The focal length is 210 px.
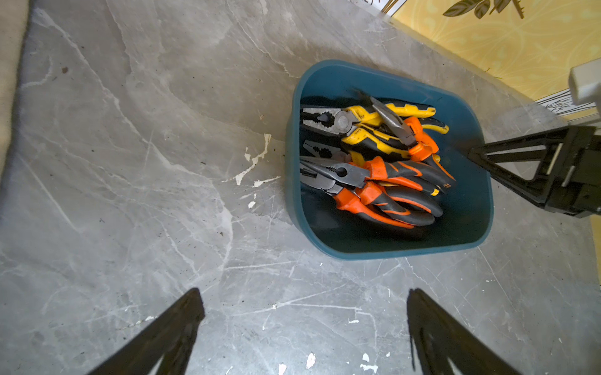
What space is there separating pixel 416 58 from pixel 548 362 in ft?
1.656

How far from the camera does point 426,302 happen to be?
0.084 meters

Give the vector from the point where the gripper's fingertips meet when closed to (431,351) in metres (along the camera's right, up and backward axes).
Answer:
(0.050, -0.012, 0.013)

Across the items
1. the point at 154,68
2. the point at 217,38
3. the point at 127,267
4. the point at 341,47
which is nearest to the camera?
the point at 127,267

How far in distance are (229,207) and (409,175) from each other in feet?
0.593

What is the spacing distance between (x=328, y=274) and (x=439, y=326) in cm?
15.9

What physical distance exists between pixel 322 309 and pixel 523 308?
1.169 feet

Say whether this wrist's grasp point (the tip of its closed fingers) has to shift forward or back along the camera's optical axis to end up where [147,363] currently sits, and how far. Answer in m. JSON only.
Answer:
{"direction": "back", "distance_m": 0.034}

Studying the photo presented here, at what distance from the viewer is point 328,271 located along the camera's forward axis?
0.744 feet

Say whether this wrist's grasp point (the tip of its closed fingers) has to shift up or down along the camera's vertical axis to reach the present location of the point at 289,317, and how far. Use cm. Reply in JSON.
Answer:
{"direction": "down", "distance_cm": 7.4}

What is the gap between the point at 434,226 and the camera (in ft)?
0.813

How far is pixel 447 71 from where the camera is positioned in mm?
356

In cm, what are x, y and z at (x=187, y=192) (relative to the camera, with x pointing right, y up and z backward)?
(-10.4, -1.0, -18.9)

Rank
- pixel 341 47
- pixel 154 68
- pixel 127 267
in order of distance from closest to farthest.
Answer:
pixel 127 267, pixel 154 68, pixel 341 47

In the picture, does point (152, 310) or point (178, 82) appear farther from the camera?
point (178, 82)

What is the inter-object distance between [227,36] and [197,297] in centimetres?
23.7

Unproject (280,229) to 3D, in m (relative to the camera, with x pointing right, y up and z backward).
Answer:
(-0.022, -0.046, -0.215)

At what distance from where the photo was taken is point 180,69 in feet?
0.663

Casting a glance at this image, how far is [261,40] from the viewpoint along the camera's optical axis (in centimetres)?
23.7

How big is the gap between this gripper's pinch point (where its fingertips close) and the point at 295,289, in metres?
0.128

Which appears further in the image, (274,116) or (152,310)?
(274,116)

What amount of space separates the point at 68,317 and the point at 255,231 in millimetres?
142

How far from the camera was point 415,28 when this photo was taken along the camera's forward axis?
1.195 ft

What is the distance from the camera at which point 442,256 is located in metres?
0.288

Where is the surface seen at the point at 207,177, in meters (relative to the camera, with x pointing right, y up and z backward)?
(-0.089, 0.003, -0.197)

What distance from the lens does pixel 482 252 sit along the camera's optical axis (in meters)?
0.318
